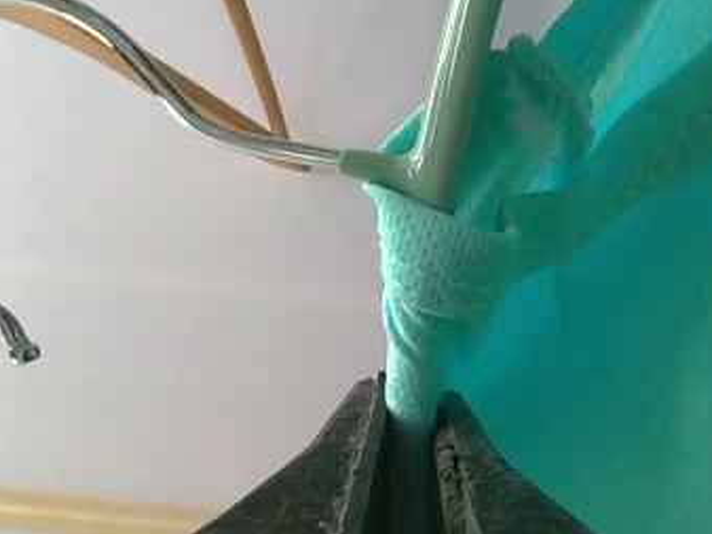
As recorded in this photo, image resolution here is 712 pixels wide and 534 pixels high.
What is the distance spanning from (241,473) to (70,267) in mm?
199

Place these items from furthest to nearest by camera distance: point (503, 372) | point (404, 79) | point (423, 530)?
1. point (404, 79)
2. point (503, 372)
3. point (423, 530)

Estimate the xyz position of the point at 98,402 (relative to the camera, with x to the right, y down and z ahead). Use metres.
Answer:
(-0.196, 0.104, 0.645)

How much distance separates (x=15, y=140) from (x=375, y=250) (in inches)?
10.69

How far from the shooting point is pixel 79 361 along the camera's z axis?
2.103 feet

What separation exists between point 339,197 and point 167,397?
20.5cm

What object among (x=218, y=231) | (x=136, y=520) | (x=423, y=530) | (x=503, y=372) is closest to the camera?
(x=423, y=530)

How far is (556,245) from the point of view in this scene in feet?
0.456

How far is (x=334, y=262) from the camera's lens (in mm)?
576

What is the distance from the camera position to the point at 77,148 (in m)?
0.603

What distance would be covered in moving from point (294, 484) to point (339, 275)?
0.480m

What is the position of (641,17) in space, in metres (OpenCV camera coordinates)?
(0.051, -0.045, 0.146)

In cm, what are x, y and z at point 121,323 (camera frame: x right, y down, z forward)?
(-17.2, 4.3, 62.5)

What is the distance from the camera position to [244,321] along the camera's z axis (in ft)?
1.974

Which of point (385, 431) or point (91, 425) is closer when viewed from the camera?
point (385, 431)

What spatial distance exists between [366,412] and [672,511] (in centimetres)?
6.7

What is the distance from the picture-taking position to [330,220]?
57.1cm

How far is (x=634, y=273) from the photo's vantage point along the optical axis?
5.85 inches

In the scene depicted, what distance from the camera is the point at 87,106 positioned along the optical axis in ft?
1.951

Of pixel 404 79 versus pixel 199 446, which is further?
pixel 199 446

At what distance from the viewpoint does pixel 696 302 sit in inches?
5.78

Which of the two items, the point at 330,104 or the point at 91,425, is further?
the point at 91,425
